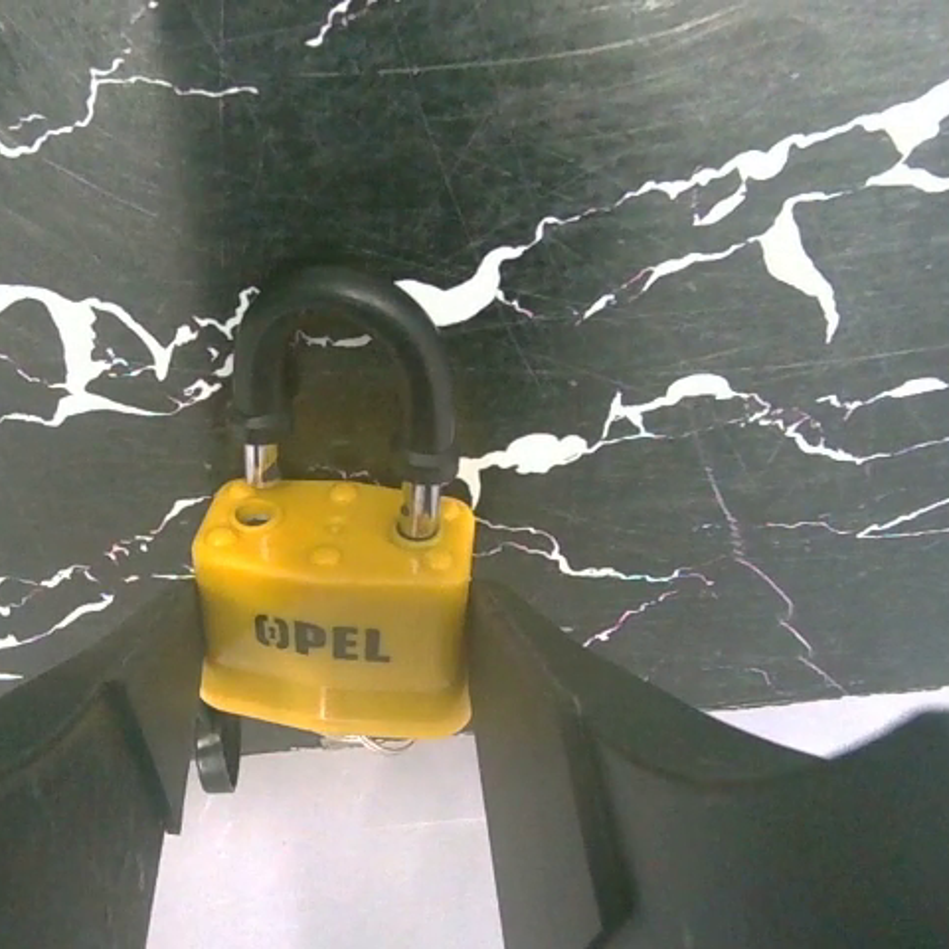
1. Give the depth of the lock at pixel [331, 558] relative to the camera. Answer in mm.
roughly 130 mm
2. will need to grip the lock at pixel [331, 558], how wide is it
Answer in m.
roughly 0.040 m
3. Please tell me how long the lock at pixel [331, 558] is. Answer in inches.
roughly 2.8 in
